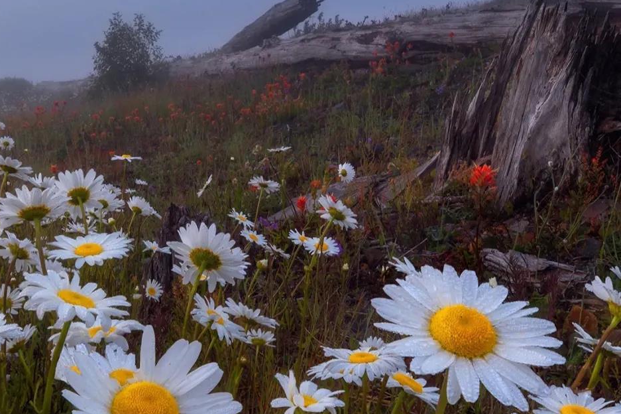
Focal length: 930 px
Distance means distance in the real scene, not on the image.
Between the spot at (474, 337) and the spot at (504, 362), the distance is one centimetre.
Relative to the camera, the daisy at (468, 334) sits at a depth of twenty-six centimetres.
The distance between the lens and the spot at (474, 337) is twenty-six centimetres.
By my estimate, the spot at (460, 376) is twenty-six centimetres from the camera.
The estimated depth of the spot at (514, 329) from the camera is twenty-six centimetres.
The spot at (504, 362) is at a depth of twenty-six centimetres.
